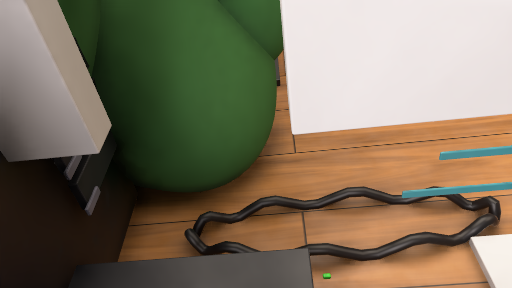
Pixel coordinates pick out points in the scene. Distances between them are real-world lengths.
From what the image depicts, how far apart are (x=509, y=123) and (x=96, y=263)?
2.384 feet

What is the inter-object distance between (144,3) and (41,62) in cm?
23.0

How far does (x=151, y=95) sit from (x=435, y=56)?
14.85 inches

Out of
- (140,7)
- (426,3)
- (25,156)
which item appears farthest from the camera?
(140,7)

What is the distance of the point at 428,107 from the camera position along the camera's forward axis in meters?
0.285

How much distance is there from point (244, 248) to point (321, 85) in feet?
1.133

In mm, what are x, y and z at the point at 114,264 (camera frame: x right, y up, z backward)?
(-169, -144, -481)

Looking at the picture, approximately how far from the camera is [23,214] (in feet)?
1.309

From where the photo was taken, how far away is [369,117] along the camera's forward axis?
291 mm

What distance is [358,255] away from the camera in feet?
1.789

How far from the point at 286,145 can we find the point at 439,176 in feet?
0.876

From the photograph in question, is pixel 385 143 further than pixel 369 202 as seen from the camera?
Yes

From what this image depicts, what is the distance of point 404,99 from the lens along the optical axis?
0.281 meters

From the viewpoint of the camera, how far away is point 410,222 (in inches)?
23.26

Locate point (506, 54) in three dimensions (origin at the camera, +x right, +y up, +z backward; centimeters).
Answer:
(16.1, 5.8, -25.9)

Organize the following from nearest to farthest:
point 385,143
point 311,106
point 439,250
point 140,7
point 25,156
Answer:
point 311,106, point 25,156, point 140,7, point 439,250, point 385,143

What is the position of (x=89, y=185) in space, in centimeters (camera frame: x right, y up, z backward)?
(-20.4, -5.1, -49.3)

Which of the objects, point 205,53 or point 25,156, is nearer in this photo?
point 25,156

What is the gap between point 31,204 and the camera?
41.3 centimetres

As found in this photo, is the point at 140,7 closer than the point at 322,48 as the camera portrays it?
No

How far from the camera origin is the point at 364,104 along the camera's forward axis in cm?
28.3

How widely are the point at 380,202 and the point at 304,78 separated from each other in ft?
1.358

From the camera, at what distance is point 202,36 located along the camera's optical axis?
541mm
